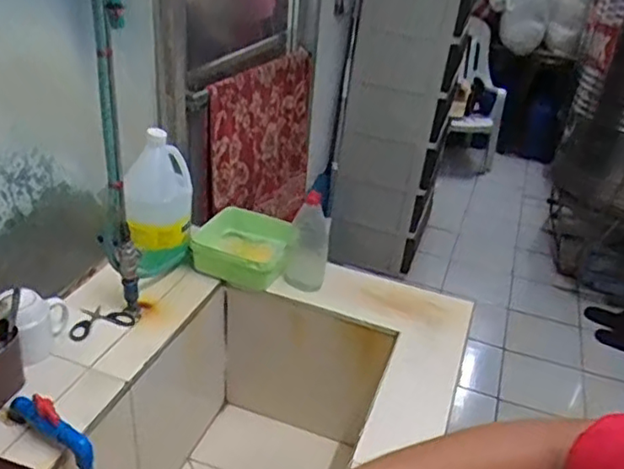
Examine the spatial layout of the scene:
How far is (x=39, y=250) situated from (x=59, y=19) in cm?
40.8

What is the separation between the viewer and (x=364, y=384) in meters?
1.396

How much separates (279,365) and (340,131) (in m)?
1.479

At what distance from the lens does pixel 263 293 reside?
1.330 m

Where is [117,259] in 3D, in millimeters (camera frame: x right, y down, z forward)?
(-367, 47, 1172)

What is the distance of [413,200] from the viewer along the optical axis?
2.837 meters

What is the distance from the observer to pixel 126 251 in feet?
3.804

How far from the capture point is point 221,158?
1712 mm

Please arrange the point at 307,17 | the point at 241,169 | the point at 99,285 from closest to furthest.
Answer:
1. the point at 99,285
2. the point at 241,169
3. the point at 307,17

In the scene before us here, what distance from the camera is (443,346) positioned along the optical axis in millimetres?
1253

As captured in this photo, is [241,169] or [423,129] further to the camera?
[423,129]

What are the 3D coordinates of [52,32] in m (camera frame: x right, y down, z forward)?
(-0.433, -0.337, 1.037)

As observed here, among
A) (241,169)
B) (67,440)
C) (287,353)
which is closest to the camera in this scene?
(67,440)

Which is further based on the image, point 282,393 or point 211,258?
point 282,393

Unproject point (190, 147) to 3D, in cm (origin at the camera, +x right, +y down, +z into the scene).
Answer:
(-30.6, -21.9, 155.8)

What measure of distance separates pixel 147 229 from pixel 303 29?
1222 mm

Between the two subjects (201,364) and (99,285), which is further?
(201,364)

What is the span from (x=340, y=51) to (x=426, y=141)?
51.3cm

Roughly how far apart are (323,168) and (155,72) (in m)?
1.580

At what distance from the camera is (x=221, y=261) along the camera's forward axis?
1306 millimetres

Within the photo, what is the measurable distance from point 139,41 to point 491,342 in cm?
198.7

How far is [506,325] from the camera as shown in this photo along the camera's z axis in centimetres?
281.2

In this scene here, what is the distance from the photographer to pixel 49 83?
107.6 centimetres
